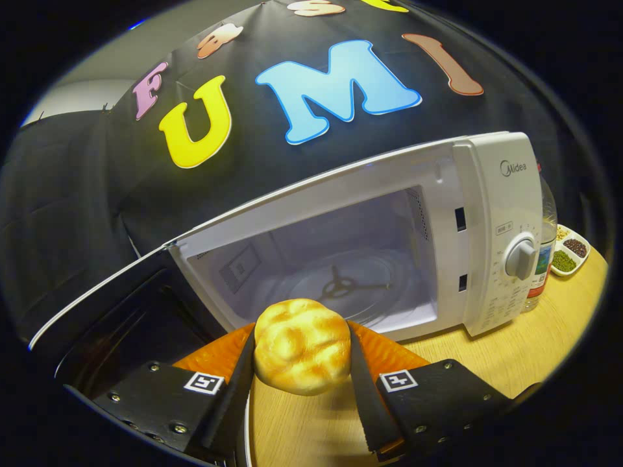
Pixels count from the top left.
(1) From the camera's point of view, which is nearer: point (456, 275) or the golden bread bun at (302, 345)?
Solution: the golden bread bun at (302, 345)
(2) What's the camera depth reading for point (450, 354)? In millimetres, please.
Solution: 158mm
(3) Is point (344, 85) in front of point (242, 119), as seen from the camera? Return a boolean.
Solution: true
(4) What distance separates the golden bread bun at (302, 345) from point (450, 354)? In millimetres, please.
Solution: 188mm
